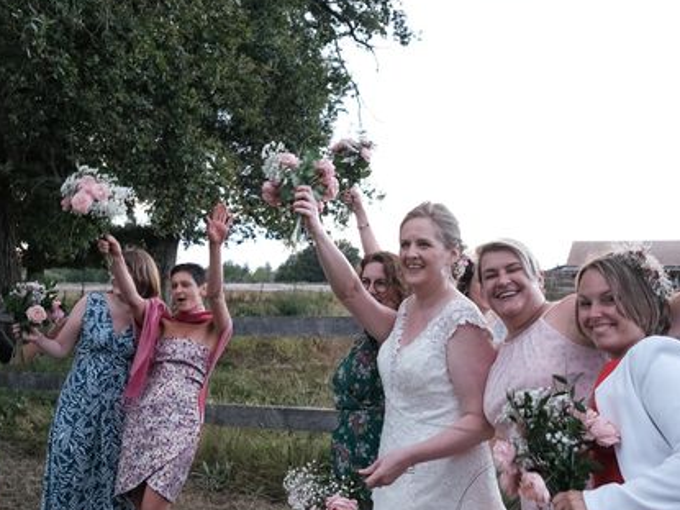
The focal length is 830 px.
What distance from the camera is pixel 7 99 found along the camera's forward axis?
9844 mm

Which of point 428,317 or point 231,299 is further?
point 231,299

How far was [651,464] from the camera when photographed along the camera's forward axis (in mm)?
2275

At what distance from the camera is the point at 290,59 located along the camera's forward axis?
1433 centimetres

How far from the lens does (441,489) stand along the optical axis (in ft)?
11.1

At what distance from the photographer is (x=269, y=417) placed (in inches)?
277

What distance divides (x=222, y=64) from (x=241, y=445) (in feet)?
18.6

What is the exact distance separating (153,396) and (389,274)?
1.69 m

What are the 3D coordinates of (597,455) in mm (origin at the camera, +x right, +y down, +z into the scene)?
(798, 621, 2490)

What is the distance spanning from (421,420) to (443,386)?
0.17 meters

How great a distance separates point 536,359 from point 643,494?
2.94ft

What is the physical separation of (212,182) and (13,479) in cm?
486

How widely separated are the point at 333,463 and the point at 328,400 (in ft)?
17.2

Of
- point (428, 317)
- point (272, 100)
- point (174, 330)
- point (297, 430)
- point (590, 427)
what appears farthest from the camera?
point (272, 100)

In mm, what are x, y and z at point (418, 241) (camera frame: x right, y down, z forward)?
(333, -55, 3479)

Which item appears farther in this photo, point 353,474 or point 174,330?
point 174,330

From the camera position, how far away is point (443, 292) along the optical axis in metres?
3.58

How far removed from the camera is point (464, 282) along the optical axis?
411 cm

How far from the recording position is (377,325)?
3.85 m

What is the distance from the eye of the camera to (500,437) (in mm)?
3152

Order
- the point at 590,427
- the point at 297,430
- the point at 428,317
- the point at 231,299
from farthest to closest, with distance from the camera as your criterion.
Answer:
the point at 231,299, the point at 297,430, the point at 428,317, the point at 590,427

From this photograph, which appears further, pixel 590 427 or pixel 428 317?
pixel 428 317

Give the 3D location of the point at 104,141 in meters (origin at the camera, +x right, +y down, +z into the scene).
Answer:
(-2.87, -1.37, 10.42)
